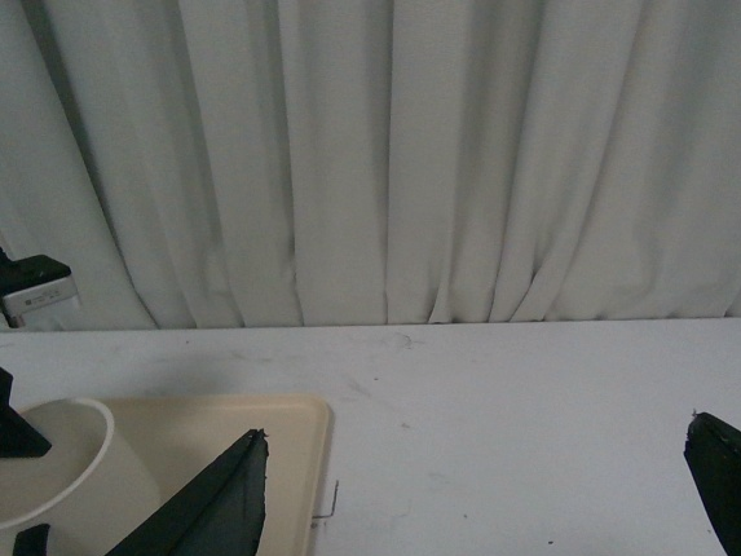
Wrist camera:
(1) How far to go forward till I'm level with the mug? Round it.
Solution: 12 centimetres
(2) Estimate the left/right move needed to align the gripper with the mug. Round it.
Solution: left 19 centimetres
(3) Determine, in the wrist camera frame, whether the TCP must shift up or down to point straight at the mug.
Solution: down
